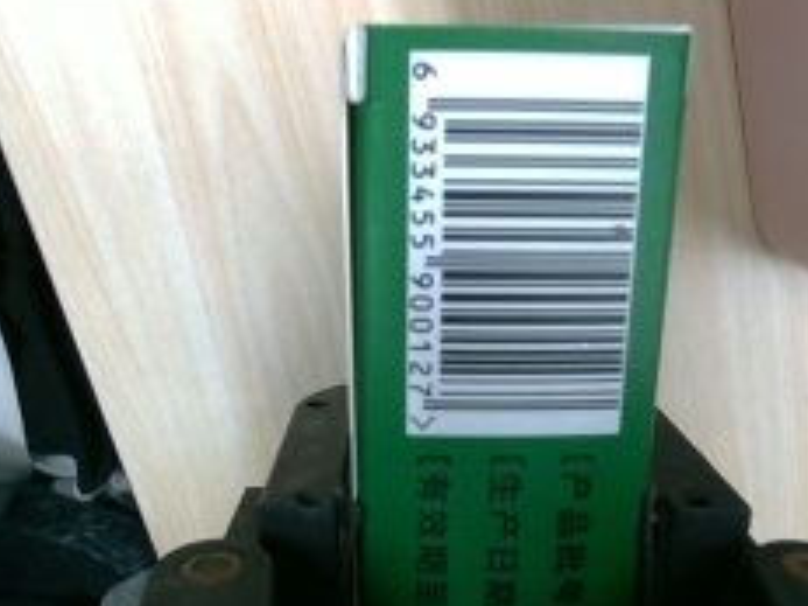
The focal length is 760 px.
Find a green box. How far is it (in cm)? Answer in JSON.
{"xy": [515, 124], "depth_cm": 6.6}
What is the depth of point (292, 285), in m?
0.22
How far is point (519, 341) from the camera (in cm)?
7.3
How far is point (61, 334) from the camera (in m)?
0.27
